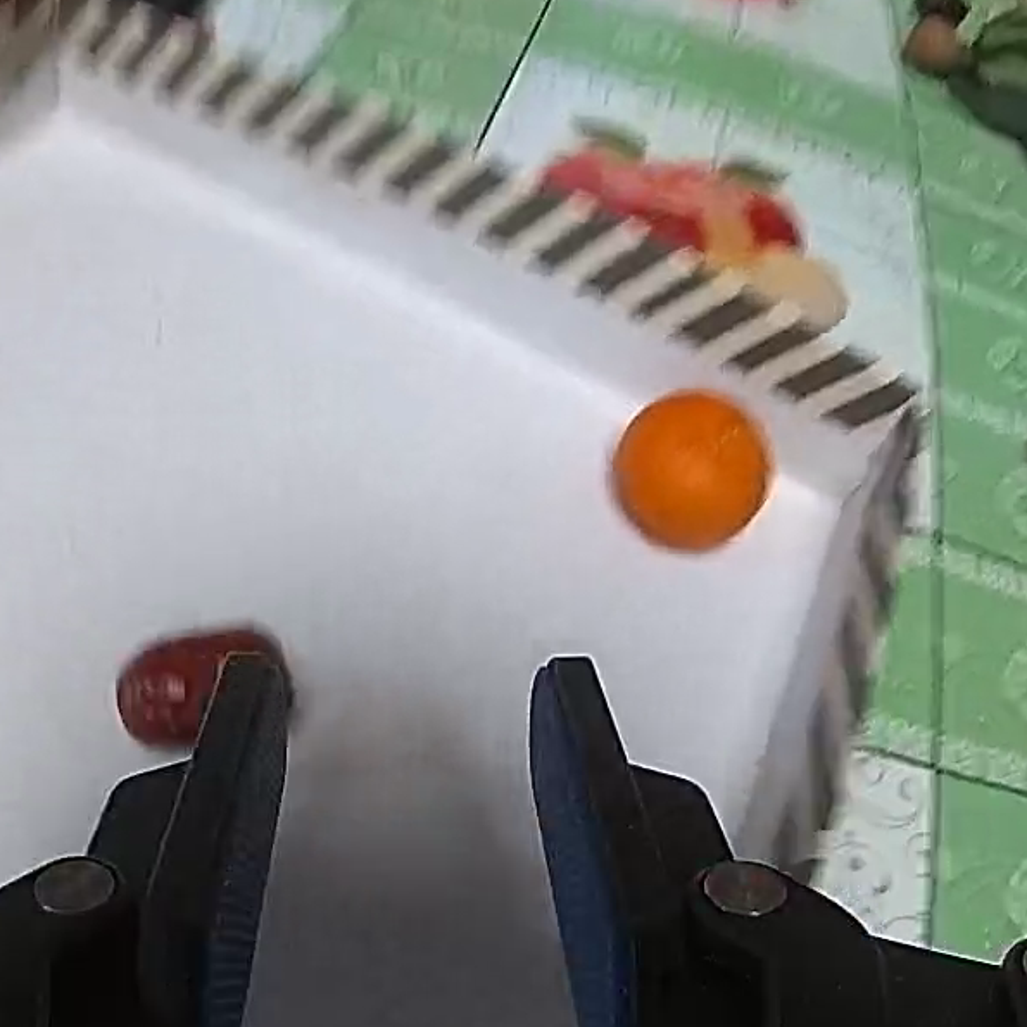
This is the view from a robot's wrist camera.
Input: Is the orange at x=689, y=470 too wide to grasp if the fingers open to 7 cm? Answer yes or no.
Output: no
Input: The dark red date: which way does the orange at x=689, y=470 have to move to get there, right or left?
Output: left
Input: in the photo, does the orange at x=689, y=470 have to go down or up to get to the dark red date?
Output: down
